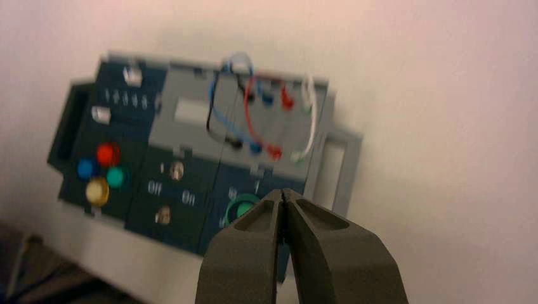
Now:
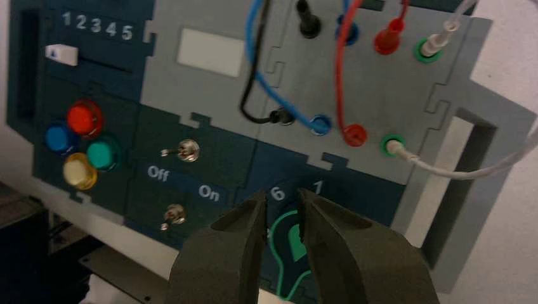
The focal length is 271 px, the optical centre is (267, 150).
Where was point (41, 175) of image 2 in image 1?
[66, 198]
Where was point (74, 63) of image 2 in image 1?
[107, 122]
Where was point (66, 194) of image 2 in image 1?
[82, 211]
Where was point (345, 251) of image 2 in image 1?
on the gripper
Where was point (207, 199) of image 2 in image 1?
[186, 203]
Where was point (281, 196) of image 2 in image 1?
[234, 194]
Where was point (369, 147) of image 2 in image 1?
[284, 159]
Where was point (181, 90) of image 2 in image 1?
[175, 134]
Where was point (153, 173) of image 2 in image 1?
[151, 188]
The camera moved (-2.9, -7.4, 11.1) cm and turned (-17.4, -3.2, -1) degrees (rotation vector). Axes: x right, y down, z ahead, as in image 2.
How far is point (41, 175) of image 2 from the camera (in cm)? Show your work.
In image 1: (66, 198)
Lens distortion: small
Corrected for the turn = (66, 198) rotated by (17.4, 3.2, 1) degrees = (89, 112)
Parallax in y = 112 - 175 = -63 px
Pixels from centre = 112 - 150 = -38 px
Depth = (focal length * move down - pixels from centre * move ahead) / parallax = (271 * (-7.4) - (-38) * 11.1) / (-63) = (-2005.4 - (-421.8)) / (-63) = -1583.6 / (-63) = 25.1 cm
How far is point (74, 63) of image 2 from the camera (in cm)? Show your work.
In image 1: (107, 122)
Lens distortion: small
Corrected for the turn = (107, 122) rotated by (17.4, 3.2, 1) degrees = (116, 33)
Parallax in x = 116 - 74 = 42 px
Pixels from centre = 116 - 267 = -151 px
Depth = (focal length * move right - pixels from centre * move ahead) / parallax = (271 * (-2.9) - (-151) * 11.1) / 42 = (-785.9 - (-1676.1)) / 42 = 890.2 / 42 = 21.2 cm
